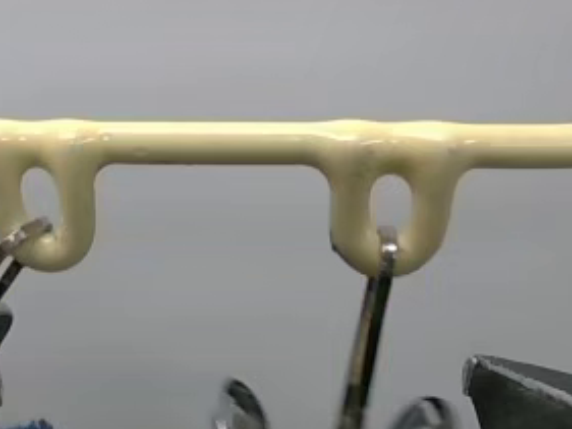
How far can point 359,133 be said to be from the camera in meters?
0.118

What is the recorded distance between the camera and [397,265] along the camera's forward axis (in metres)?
0.133

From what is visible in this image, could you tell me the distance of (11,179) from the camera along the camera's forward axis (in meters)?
0.121

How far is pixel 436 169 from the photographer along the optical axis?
0.115m

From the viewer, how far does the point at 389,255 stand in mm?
133
